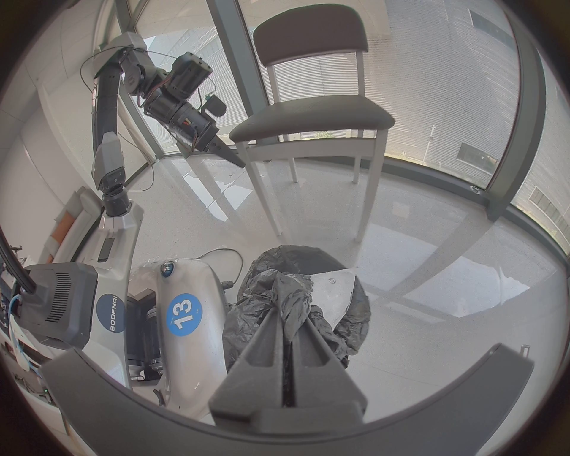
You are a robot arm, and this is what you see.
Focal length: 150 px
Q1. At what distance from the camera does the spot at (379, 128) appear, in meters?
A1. Approximately 0.223 m.

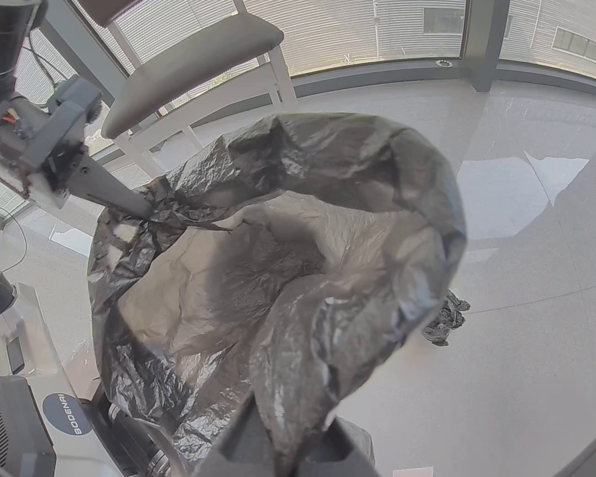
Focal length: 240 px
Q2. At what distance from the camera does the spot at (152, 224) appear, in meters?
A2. Approximately 0.176 m.

